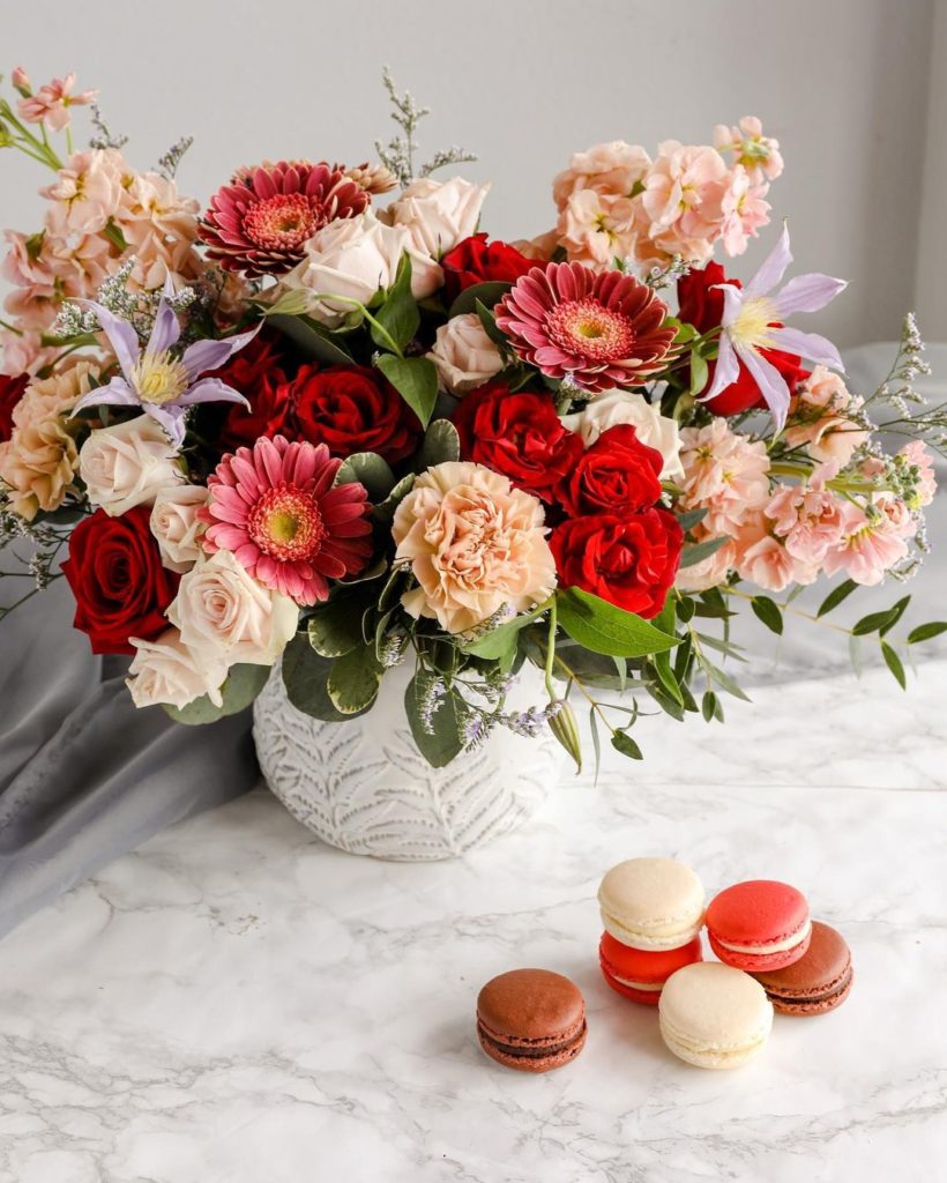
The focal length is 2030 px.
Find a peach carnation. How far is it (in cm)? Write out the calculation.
Position in the image: (471, 545)
Endpoints: (426, 473), (513, 610)
Size in the image = √((513 - 426)² + (610 - 473)²) = 162 px
Physical size ≈ 6.6 cm
Depth = focal length · physical size / size in the image = 2030 · 6.6 / 162 = 82.7 cm
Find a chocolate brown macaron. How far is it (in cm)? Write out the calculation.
Position in the image: (531, 1020)
Endpoints: (477, 1009), (584, 1029)
Size in the image = √((584 - 477)² + (1029 - 1009)²) = 109 px
Physical size ≈ 4.7 cm
Depth = focal length · physical size / size in the image = 2030 · 4.7 / 109 = 87.5 cm
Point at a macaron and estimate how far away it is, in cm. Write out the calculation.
Position in the image: (714, 1016)
Endpoints: (661, 997), (768, 1034)
Size in the image = √((768 - 661)² + (1034 - 997)²) = 113 px
Physical size ≈ 4.8 cm
Depth = focal length · physical size / size in the image = 2030 · 4.8 / 113 = 86.2 cm
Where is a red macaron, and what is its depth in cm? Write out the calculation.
Position in the image: (759, 925)
Endpoints: (707, 927), (810, 924)
Size in the image = √((810 - 707)² + (927 - 924)²) = 103 px
Physical size ≈ 4.5 cm
Depth = focal length · physical size / size in the image = 2030 · 4.5 / 103 = 88.7 cm
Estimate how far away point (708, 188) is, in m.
0.903
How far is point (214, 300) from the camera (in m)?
0.925
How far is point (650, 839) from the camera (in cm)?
104.1
